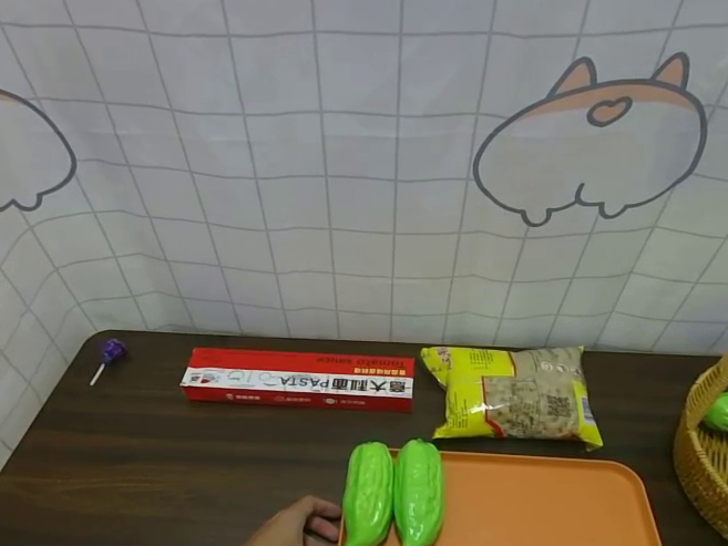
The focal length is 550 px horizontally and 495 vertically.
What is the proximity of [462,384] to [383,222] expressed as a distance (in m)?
0.221

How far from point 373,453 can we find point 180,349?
355 mm

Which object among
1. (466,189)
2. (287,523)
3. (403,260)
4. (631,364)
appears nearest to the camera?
(287,523)

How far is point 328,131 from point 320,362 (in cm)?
30.6

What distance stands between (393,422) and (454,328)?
16.3cm

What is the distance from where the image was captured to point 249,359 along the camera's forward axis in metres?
0.682

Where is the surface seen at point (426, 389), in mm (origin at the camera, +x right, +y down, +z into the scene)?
(78, 161, 674)

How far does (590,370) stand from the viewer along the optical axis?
2.387 feet

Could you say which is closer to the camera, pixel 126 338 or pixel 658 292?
pixel 658 292

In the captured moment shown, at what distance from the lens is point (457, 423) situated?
0.590 metres

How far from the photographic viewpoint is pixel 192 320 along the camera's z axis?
0.766 m

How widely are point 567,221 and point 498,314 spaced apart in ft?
0.543

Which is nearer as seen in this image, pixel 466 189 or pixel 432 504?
pixel 432 504

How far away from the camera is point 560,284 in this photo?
0.646 meters

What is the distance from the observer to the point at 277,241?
2.059ft

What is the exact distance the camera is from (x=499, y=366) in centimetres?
63.0

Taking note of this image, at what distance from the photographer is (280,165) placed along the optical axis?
549 mm

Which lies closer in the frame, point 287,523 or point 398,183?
point 287,523

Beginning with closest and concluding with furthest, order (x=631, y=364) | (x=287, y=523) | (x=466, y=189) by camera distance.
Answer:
(x=287, y=523) < (x=466, y=189) < (x=631, y=364)

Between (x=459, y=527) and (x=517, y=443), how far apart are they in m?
0.136

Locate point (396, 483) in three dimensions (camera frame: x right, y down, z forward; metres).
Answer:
(0.032, 0.232, 0.530)

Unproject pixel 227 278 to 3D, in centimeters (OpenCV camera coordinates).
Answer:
(-16.9, 0.8, 68.9)

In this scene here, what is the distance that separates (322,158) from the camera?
0.546m
